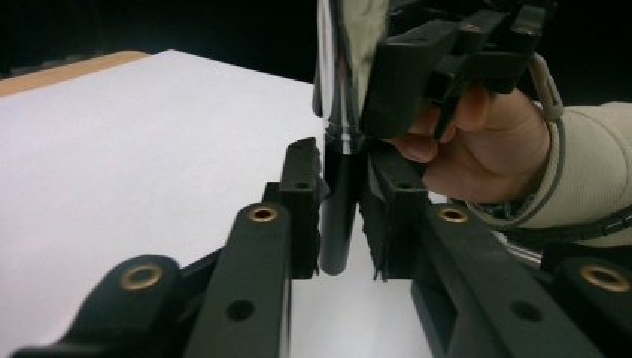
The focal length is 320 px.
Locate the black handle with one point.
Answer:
[339, 224]

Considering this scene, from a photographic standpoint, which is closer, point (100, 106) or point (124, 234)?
point (124, 234)

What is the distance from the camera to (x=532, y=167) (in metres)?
0.186

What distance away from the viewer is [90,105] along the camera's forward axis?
38.5 cm

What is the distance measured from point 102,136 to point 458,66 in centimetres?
35.5

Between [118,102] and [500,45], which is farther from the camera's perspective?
[118,102]

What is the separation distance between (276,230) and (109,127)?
36.0 cm

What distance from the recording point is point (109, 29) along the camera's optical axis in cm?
128.4

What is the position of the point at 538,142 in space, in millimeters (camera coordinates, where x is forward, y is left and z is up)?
(175, -122, 20)

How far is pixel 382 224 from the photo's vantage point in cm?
8.1

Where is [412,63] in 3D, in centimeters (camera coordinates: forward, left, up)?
(8.9, -2.6, 3.2)

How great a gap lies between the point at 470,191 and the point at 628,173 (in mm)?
91

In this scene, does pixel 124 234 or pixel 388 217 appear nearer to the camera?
pixel 388 217

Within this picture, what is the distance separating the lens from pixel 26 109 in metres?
0.355

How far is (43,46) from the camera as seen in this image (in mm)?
2026

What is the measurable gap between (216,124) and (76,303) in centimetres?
24.5

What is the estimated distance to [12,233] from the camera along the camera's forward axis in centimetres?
22.1

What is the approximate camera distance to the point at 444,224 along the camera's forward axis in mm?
71
